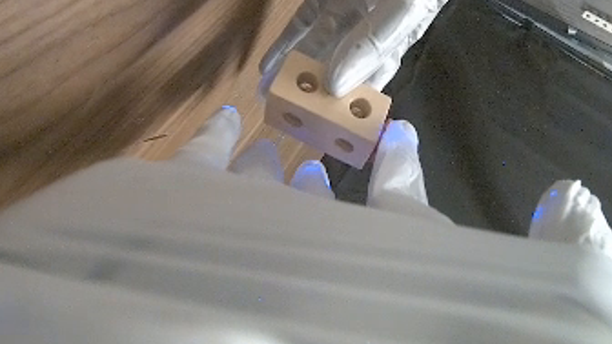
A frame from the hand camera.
Give the pixel coordinates of a wooden block.
Answer:
[334, 117]
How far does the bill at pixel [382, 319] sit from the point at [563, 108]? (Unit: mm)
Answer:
not in frame
